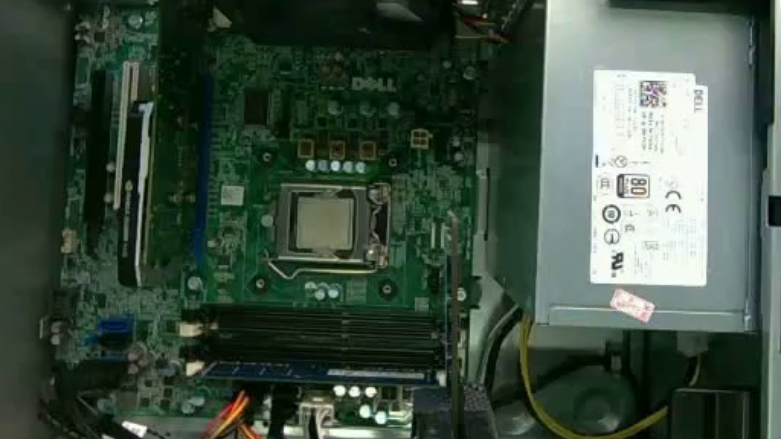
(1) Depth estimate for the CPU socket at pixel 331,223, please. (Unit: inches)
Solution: The depth is 13.9in.
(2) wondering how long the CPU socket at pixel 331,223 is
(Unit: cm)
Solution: Best guess, 6.4cm.
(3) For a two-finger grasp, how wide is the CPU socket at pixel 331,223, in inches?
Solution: 1.8in, roughly.
